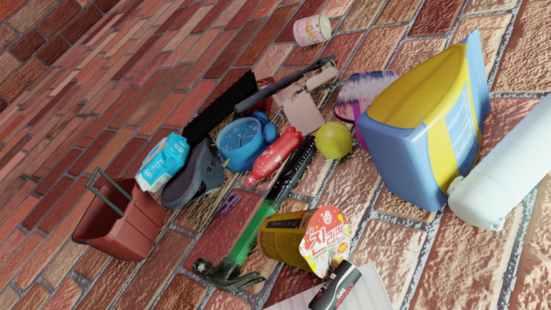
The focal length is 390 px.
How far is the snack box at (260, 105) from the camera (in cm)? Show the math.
Endpoints: (264, 78), (248, 115)
Real span ≈ 9.7 cm
Apparent span = √((264 - 248)² + (115 - 78)²) = 40 px
Depth = focal length · real span / apparent span = 390 · 9.7 / 40 = 94.6 cm
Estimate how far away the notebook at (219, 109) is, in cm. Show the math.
Endpoints: (186, 139), (255, 78)
Real span ≈ 21.5 cm
Apparent span = √((255 - 186)² + (139 - 78)²) = 92 px
Depth = focal length · real span / apparent span = 390 · 21.5 / 92 = 91.1 cm
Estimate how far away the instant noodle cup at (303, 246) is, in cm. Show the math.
Endpoints: (257, 241), (350, 241)
Real span ≈ 13.7 cm
Apparent span = 350 - 257 = 93 px
Depth = focal length · real span / apparent span = 390 · 13.7 / 93 = 57.5 cm
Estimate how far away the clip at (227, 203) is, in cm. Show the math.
Endpoints: (236, 193), (220, 214)
Real span ≈ 5.1 cm
Apparent span = √((236 - 220)² + (214 - 193)²) = 26 px
Depth = focal length · real span / apparent span = 390 · 5.1 / 26 = 76.5 cm
